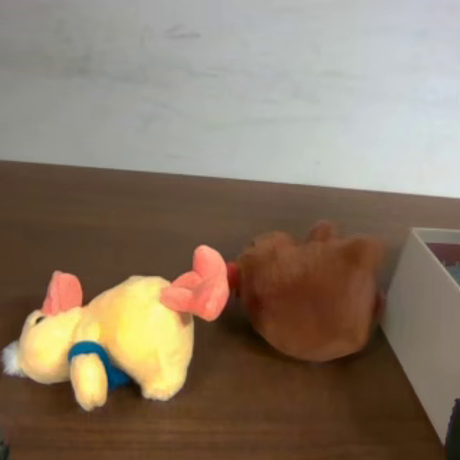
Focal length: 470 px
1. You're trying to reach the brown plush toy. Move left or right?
right
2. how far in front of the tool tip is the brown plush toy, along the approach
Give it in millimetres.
roughly 216mm
